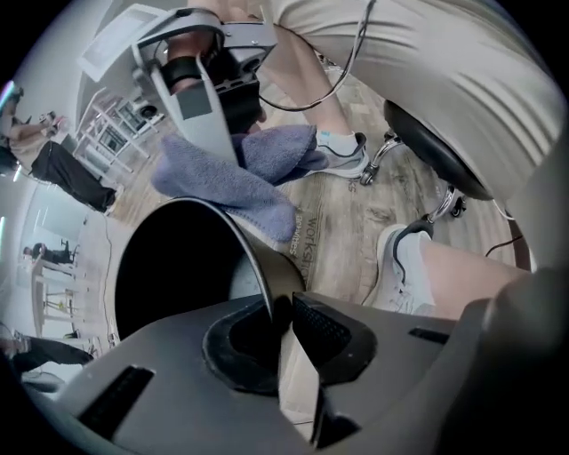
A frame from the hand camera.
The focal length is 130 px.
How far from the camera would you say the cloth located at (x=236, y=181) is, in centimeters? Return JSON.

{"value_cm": 8.4}

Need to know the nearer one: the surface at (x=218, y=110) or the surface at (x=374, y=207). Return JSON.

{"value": "surface at (x=218, y=110)"}

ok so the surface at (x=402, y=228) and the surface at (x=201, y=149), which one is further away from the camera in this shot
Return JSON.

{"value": "surface at (x=402, y=228)"}

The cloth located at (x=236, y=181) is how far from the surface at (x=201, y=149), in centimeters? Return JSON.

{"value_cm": 3.2}

